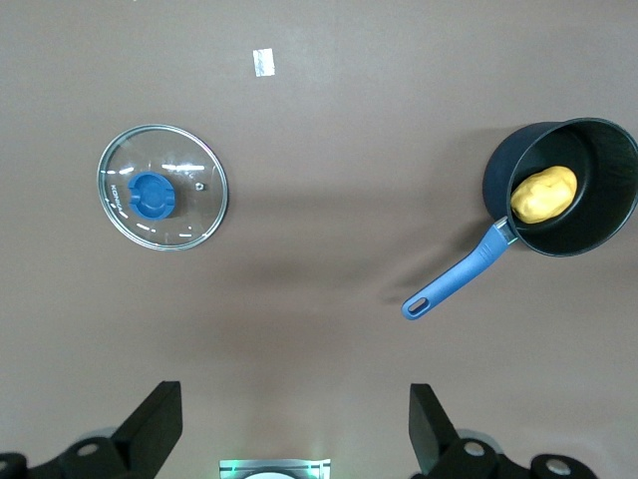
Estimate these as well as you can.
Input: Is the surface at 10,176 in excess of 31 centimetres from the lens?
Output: Yes.
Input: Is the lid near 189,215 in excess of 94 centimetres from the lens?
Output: No.
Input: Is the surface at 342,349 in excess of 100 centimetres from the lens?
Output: No.
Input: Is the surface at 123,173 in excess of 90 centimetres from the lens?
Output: No.
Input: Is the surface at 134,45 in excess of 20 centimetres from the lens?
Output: Yes.
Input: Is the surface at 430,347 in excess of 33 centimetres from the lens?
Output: Yes.
